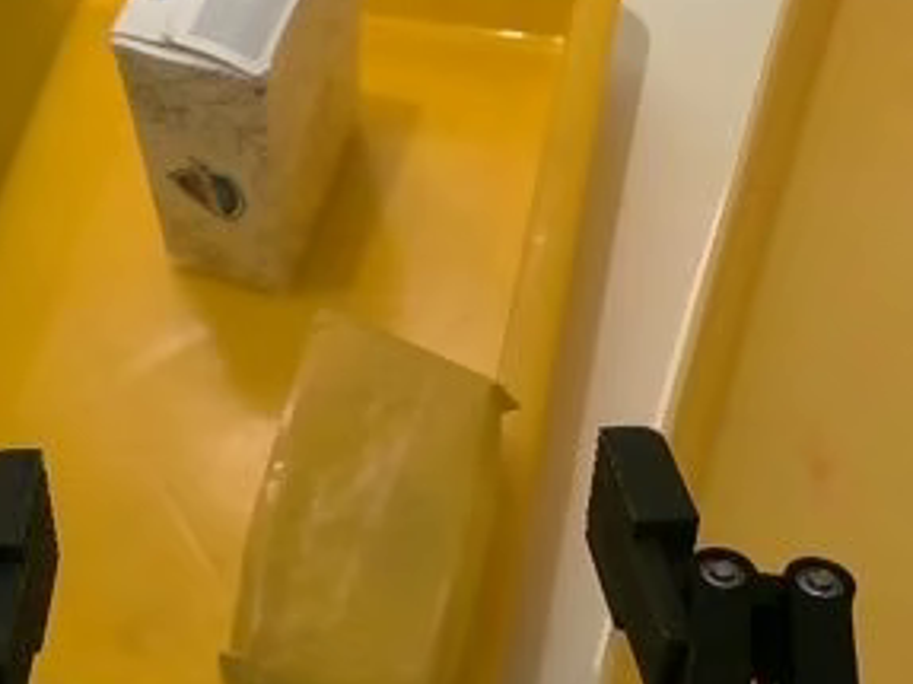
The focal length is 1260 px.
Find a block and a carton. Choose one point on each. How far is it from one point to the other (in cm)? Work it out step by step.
Block: at (367, 520), depth ≈ 20.5 cm
Carton: at (240, 74), depth ≈ 25.7 cm
Offset across the image ≈ 8.7 cm
Depth offset = 25.7 - 20.5 = 5.2 cm
Total distance = sqrt(offset across the image^2 + depth offset^2) = sqrt(8.7^2 + 5.2^2) = 10.1 cm
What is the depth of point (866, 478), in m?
0.31
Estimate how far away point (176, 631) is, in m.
0.31
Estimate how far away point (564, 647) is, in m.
0.31
